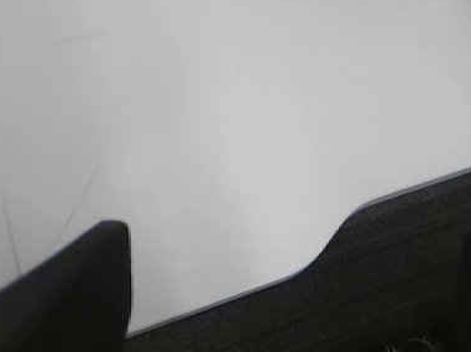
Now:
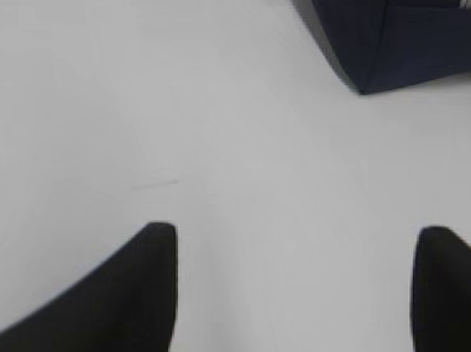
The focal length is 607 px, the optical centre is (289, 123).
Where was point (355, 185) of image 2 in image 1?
[298, 33]
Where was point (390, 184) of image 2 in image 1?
[334, 31]
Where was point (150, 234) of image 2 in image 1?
on the gripper
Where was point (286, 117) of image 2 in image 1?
out of view
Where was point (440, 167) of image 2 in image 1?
[386, 10]
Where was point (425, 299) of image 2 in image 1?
on the gripper
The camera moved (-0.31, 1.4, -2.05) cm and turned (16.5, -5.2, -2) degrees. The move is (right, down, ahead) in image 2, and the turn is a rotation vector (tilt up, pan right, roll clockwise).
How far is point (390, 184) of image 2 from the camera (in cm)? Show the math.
Match in image 1: (334, 31)
Lens distortion: small
Without the rotation = (334, 31) rotated by (-16.5, 5.2, 2) degrees = (390, 210)
Parallax in y = 210 − 184 = 26 px
Pixels from centre = 210 − 123 = 87 px
Depth = (focal length × move down − pixels from centre × move ahead) / parallax = (607 × 1.4 − 87 × (-2.05)) / 26 = (849.8 − (-178.35)) / 26 = 1028.15 / 26 = 39.5 cm
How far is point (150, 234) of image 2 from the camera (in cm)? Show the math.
Match in image 1: it moves with the camera, so can't triangulate
Estimated depth ≈ 11.2 cm
